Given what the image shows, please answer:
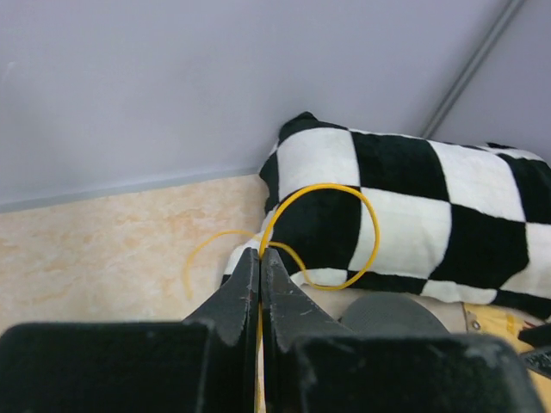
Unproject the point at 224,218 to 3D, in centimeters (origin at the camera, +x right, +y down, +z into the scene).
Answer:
(-10.2, 2.5, 73.2)

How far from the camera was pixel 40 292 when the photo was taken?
555 millimetres

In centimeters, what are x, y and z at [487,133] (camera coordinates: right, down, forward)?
(51.7, -17.8, 92.1)

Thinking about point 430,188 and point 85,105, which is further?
point 430,188

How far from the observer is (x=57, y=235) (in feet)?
2.049

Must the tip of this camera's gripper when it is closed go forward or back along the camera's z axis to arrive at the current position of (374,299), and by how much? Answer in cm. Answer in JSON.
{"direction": "forward", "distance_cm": 46.3}

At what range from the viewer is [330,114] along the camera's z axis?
86.0 cm

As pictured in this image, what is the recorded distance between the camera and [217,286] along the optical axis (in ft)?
2.081

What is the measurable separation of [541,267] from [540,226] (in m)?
0.070

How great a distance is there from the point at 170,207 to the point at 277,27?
15.06 inches

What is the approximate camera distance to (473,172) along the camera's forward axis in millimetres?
667

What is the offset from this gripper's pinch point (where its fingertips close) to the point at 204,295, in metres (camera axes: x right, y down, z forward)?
(-0.114, 0.130, 0.469)

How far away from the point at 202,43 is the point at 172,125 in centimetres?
16.4

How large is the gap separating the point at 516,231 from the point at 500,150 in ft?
0.720

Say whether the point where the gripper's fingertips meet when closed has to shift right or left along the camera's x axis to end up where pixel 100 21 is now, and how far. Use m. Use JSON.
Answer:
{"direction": "left", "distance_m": 0.239}

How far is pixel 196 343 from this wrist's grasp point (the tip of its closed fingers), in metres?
0.113

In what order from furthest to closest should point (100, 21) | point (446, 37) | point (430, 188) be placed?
point (446, 37) → point (430, 188) → point (100, 21)

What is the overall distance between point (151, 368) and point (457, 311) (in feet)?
2.617

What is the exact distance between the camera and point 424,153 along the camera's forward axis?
2.191ft

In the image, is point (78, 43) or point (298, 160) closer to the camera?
point (78, 43)

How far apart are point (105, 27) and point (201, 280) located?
0.416 meters

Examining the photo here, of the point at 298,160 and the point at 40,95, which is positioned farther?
the point at 298,160

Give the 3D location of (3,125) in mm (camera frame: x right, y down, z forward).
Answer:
(-419, -125, 551)

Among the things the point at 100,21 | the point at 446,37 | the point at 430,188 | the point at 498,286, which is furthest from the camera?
the point at 446,37

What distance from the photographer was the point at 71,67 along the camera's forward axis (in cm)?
53.5

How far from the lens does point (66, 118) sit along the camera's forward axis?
0.589 m

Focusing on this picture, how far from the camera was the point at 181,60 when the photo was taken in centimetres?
60.3
